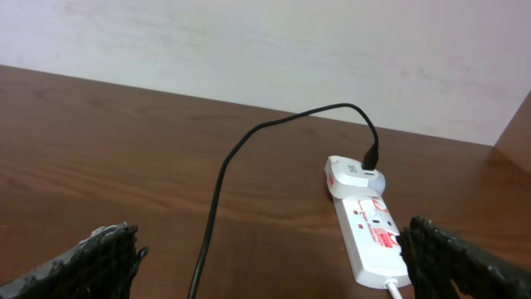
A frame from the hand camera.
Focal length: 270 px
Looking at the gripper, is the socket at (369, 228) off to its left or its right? right
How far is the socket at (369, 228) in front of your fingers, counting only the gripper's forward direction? 168 mm
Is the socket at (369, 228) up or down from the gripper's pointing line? down
